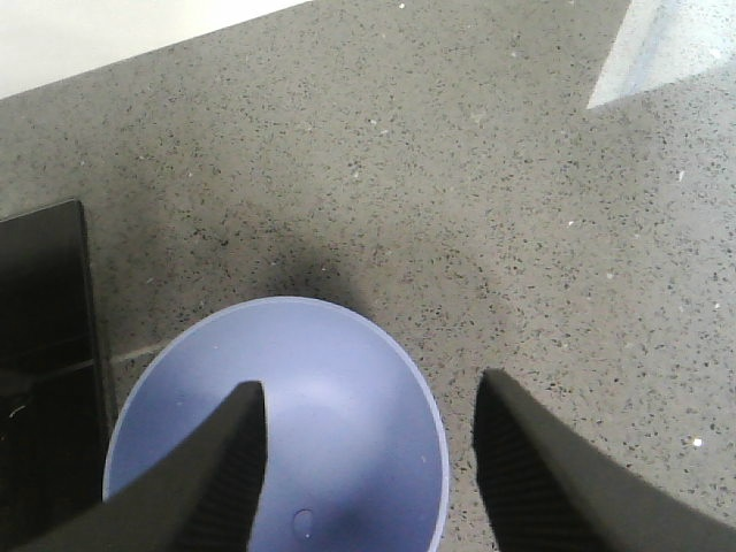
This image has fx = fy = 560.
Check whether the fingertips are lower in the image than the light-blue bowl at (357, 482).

no

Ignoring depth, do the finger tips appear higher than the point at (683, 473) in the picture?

yes

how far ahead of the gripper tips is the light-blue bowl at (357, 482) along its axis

140 mm

